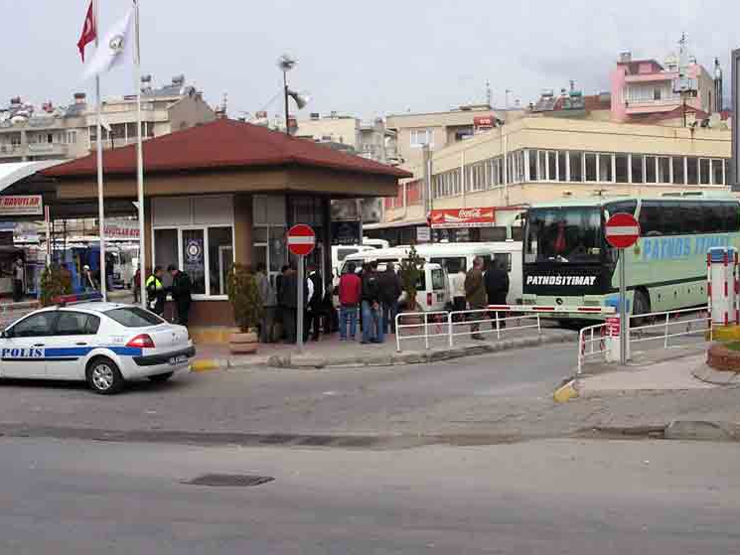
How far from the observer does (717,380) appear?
14482 millimetres

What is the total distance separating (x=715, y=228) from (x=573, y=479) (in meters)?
26.5

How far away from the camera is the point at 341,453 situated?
12.0 meters

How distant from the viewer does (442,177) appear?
222ft

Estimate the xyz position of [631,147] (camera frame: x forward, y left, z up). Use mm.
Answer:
(56046, -14457, 7202)

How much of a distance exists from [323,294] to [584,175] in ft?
107

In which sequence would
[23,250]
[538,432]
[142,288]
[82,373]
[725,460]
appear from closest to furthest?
[725,460] → [538,432] → [82,373] → [142,288] → [23,250]

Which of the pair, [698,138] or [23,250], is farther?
[698,138]

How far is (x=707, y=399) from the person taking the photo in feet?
43.5

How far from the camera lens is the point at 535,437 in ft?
41.2

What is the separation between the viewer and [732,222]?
35.1m

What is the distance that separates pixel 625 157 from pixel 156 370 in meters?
43.1

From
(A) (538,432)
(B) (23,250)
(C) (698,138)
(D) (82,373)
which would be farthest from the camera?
(C) (698,138)

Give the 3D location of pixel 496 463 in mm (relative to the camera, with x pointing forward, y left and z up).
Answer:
(10776, -1344, -1979)

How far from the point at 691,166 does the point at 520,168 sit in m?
11.5

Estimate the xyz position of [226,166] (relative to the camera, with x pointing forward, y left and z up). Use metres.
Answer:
(22.31, 3.16, 2.46)

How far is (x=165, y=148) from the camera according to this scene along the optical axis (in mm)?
24277

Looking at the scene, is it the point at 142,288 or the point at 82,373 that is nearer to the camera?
the point at 82,373

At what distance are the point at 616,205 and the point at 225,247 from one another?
37.0ft

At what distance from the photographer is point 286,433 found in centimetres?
1376

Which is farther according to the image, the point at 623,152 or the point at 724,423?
the point at 623,152

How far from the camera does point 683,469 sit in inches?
397

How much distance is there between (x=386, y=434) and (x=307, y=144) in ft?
44.4
